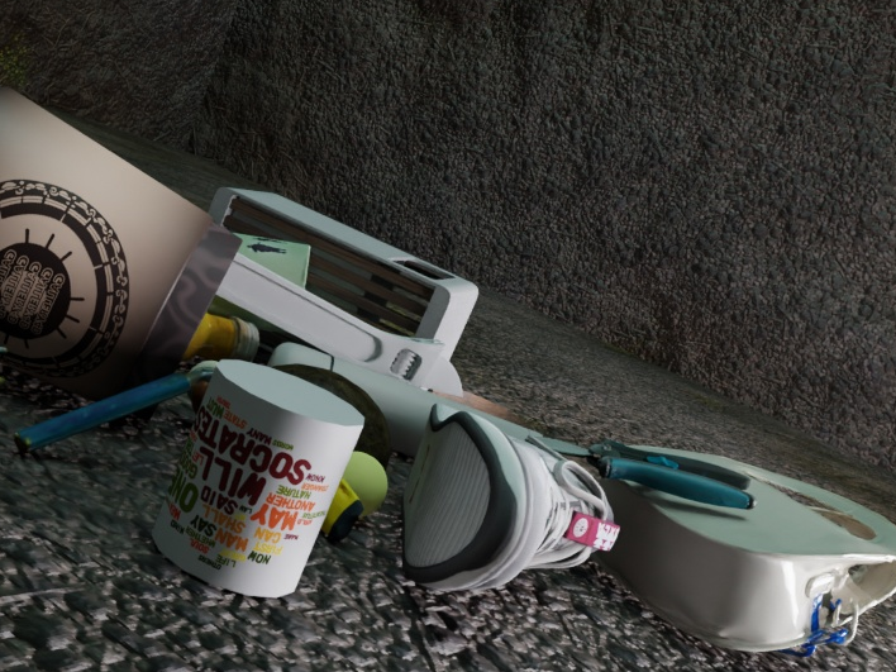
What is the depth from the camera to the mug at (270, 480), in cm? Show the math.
Edges: (298, 378), (213, 586)
Real size parallel to the image plane ≈ 11.0 cm
Apparent size = √((298 − 213)² + (586 − 378)²) = 225 px
Focal length ≈ 1160 px
Distance from the camera = focal length × real size ÷ apparent size = 1160 × 11.0 ÷ 225 = 56.7 cm
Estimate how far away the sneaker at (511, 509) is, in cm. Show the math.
Edges: (402, 525), (618, 525)
Real size parallel to the image plane ≈ 12.5 cm
Apparent size = 618 − 402 = 216 px
Distance from the camera = focal length × real size ÷ apparent size = 1160 × 12.5 ÷ 216 = 67.1 cm
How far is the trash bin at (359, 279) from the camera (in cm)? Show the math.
Edges: (208, 213), (464, 328)
Real size parallel to the image plane ≈ 25.4 cm
Apparent size = √((464 − 208)² + (328 − 213)²) = 281 px
Distance from the camera = focal length × real size ÷ apparent size = 1160 × 25.4 ÷ 281 = 104.9 cm
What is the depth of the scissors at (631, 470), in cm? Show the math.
Edges: (527, 436), (753, 498)
Real size parallel to the image plane ≈ 15.5 cm
Apparent size = √((753 − 527)² + (498 − 436)²) = 234 px
Distance from the camera = focal length × real size ÷ apparent size = 1160 × 15.5 ÷ 234 = 76.8 cm
